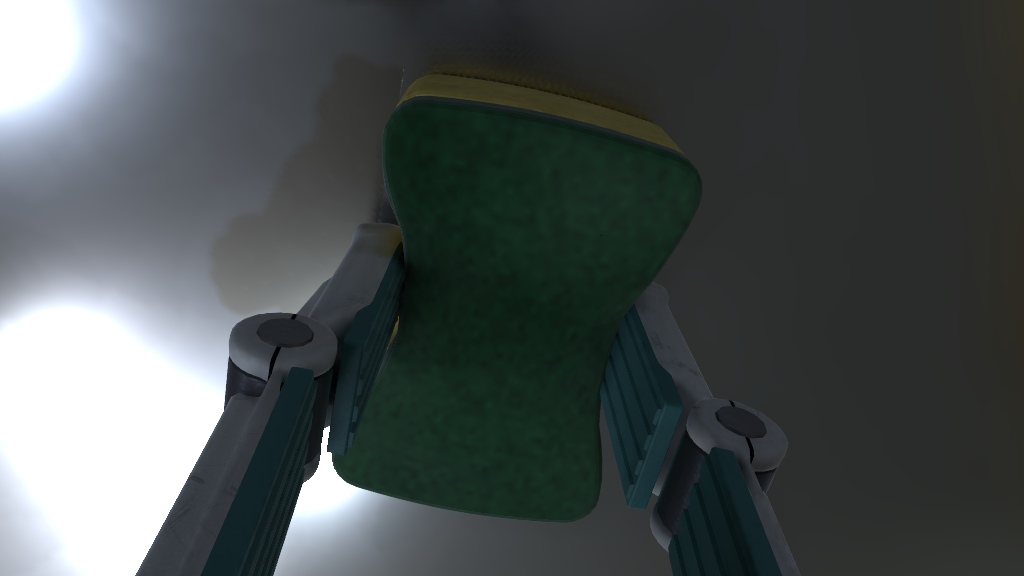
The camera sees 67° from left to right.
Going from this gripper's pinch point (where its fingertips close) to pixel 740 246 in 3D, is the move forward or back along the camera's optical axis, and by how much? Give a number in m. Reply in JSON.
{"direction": "forward", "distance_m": 0.020}

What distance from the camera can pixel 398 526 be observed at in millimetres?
228

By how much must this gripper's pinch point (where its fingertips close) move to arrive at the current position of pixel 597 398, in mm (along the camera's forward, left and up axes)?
(4, -21, -16)

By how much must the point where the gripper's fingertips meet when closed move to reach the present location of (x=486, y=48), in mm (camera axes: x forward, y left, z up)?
(1, 4, 63)

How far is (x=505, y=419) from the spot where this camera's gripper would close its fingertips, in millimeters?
21

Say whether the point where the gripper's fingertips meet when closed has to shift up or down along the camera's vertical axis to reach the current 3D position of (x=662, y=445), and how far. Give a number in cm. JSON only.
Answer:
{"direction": "down", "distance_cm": 1.9}

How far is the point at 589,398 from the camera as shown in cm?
17.5

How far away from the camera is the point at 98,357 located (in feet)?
0.672

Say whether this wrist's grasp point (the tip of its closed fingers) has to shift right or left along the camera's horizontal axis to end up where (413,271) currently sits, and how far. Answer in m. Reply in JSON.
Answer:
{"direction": "left", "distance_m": 0.019}

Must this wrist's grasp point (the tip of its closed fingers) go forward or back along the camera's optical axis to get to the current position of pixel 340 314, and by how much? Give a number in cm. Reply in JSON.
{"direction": "back", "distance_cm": 3.7}

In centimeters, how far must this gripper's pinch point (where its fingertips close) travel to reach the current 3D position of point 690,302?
5.5

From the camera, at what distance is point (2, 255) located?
193mm

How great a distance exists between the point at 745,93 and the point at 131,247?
154 mm

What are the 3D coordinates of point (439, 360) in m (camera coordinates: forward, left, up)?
(0.169, 0.016, -0.016)

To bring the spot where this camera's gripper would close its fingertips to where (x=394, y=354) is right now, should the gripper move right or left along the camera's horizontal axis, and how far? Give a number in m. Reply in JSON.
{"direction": "left", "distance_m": 0.024}

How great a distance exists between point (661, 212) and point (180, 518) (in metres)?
0.103

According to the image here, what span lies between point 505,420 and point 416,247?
0.149 ft

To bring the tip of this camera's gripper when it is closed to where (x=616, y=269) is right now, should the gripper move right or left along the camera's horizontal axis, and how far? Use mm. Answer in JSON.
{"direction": "right", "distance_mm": 24}

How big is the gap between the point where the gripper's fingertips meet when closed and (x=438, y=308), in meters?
0.017

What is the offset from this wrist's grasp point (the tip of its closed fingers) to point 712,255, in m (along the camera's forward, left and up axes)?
(0.021, -0.052, 0.018)
